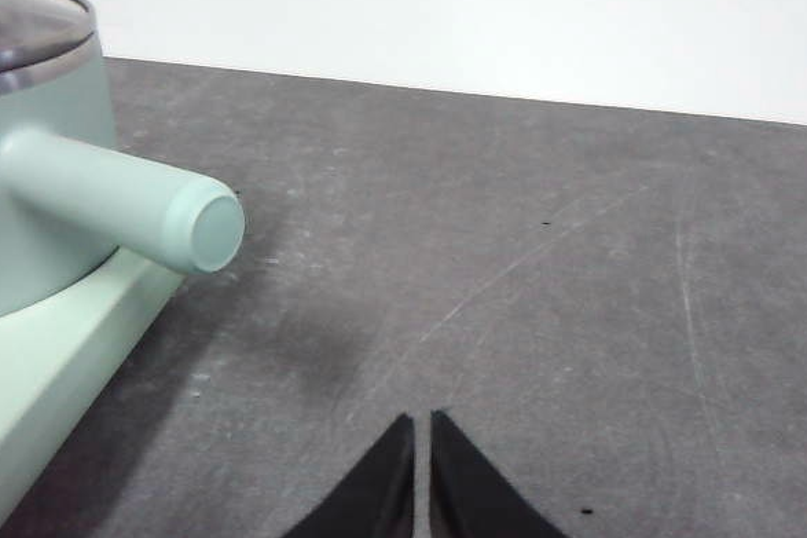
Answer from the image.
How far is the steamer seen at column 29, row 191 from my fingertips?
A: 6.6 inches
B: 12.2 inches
A
